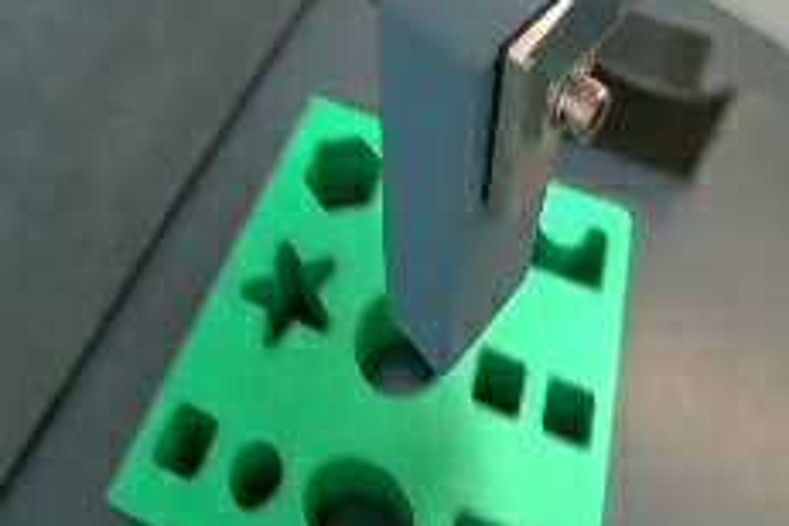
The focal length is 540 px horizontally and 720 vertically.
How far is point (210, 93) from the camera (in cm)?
42.9
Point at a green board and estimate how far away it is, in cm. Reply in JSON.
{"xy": [292, 428], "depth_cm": 27.5}
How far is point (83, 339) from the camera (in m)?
0.335
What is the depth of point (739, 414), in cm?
34.3
